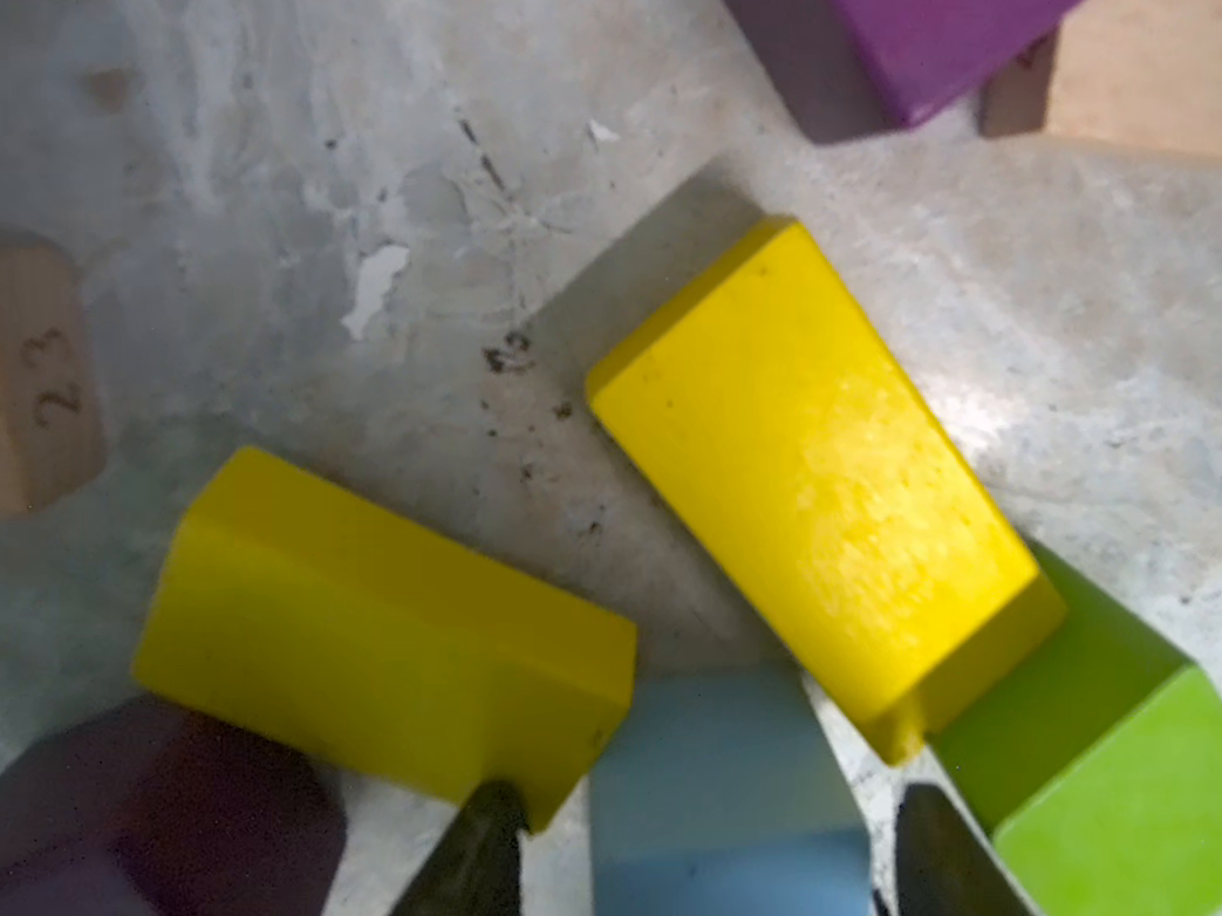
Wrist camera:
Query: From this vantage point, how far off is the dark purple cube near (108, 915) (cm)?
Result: The dark purple cube near (108, 915) sits about 7.3cm away.
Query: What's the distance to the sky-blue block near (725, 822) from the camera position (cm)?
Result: 8.3cm, roughly.
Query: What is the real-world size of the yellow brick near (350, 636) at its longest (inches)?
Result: It's about 2.0in long.
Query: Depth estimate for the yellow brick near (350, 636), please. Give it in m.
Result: The depth is 0.087m.
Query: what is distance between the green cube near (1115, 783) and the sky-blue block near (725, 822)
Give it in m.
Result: Somewhere around 0.044m.
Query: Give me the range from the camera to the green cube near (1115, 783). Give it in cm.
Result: The depth is 8.7cm.
